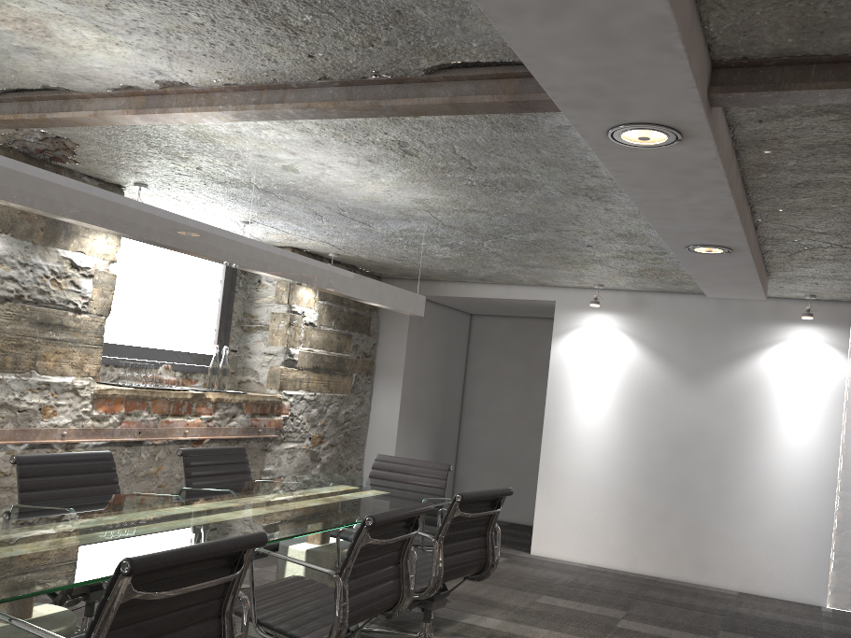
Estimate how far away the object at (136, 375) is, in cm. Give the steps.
Edges: (118, 371), (155, 371)
Actual size ≈ 21.3 cm
Size in pixels = 155 − 118 = 37 px
Focal length ≈ 830 px
Depth = focal length × actual size / size in pixels = 830 × 21.3 / 37 = 477.8 cm
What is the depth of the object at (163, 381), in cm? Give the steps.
Edges: (143, 380), (179, 384)
Actual size ≈ 21.8 cm
Size in pixels = √((179 − 143)² + (384 − 380)²) = 36 px
Depth = focal length × actual size / size in pixels = 830 × 21.8 / 36 = 502.6 cm
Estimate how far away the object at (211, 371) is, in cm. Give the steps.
Edges: (218, 345), (209, 390)
Actual size ≈ 29.7 cm
Size in pixels = √((218 − 209)² + (390 − 345)²) = 46 px
Depth = focal length × actual size / size in pixels = 830 × 29.7 / 46 = 535.9 cm
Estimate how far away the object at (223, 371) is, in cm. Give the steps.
Edges: (226, 345), (221, 391)
Actual size ≈ 30.2 cm
Size in pixels = √((226 − 221)² + (391 − 345)²) = 46 px
Depth = focal length × actual size / size in pixels = 830 × 30.2 / 46 = 544.9 cm
